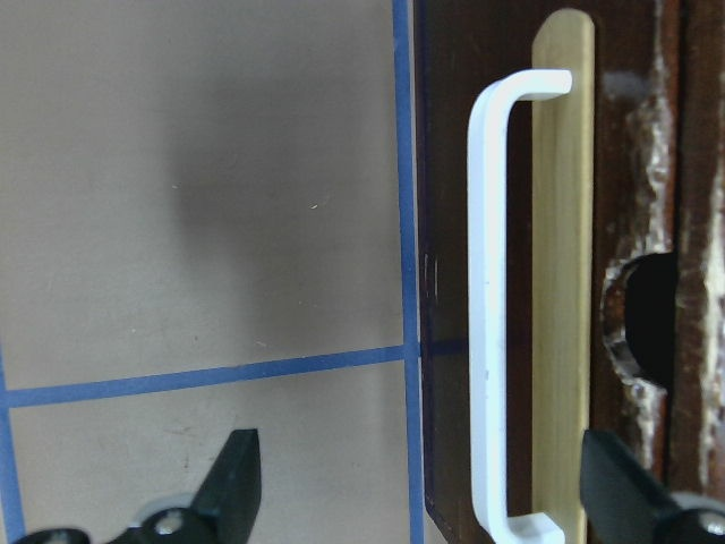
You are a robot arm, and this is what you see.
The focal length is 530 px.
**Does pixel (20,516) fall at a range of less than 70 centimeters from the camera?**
Yes.

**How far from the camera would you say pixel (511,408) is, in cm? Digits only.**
21.9

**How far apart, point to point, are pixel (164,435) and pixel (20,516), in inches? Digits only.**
3.5

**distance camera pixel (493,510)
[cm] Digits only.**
18.7

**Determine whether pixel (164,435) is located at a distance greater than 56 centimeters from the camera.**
No.

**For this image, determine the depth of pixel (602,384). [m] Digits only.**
0.172

